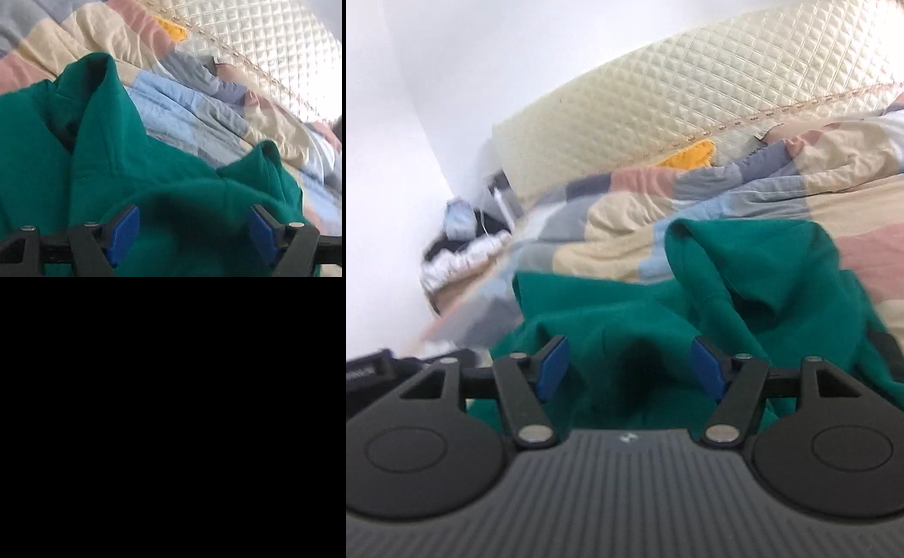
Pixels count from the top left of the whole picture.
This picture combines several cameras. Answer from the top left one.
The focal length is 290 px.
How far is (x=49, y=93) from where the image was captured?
12.85 inches

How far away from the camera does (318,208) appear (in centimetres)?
75.3

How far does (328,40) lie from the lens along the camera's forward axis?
114.4cm

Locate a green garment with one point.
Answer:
[15,168]

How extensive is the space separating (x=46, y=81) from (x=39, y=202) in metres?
0.179

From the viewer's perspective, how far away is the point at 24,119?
0.937ft

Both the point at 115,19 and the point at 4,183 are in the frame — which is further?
the point at 115,19

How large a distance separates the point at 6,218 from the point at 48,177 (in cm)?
6.2

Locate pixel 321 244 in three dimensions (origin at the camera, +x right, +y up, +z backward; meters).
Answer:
(0.051, -0.036, -0.084)

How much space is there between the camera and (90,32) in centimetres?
66.0

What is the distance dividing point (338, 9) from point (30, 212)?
1.510 metres

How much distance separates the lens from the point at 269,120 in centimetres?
85.8

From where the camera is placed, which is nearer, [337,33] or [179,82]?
[179,82]

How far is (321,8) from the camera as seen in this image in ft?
3.797

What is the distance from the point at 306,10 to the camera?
3.483 ft

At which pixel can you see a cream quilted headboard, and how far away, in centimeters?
[226,0], 100.6 centimeters

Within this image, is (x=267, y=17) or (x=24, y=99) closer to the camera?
(x=24, y=99)

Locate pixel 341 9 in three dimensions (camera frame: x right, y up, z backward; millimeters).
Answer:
(838, 664, -1160)

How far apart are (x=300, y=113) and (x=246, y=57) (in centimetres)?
43.7
